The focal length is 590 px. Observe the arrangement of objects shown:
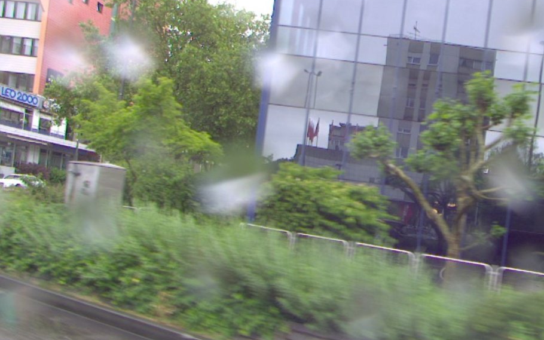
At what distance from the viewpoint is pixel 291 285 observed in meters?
6.27

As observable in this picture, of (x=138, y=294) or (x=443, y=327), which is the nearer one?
(x=443, y=327)

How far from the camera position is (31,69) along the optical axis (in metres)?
70.7

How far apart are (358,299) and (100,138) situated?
1346 cm

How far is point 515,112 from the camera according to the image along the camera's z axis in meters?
11.5

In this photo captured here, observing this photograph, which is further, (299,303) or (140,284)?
(140,284)

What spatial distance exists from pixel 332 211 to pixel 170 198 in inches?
253

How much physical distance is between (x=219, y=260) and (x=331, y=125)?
1328 centimetres

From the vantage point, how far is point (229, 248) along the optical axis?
280 inches

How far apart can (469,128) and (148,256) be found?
1009cm

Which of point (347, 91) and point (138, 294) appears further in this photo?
point (347, 91)

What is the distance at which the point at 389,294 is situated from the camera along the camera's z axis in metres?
6.01

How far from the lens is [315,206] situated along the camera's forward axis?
486 inches

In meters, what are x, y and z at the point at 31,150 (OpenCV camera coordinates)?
(-25.11, -1.79, 69.78)

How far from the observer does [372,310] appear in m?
5.85

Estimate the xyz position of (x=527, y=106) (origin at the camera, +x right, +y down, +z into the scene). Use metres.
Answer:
(5.17, -1.28, 11.45)

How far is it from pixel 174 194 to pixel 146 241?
30.7ft

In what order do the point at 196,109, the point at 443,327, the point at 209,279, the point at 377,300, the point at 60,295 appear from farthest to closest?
the point at 196,109 > the point at 60,295 > the point at 209,279 > the point at 377,300 > the point at 443,327

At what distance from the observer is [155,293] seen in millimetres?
7256

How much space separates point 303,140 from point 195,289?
43.3 feet

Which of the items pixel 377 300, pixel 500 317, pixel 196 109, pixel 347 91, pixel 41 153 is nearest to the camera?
pixel 500 317

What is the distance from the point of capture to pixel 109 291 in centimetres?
797

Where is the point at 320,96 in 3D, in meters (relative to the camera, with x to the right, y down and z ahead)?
(1.64, -2.33, 19.88)
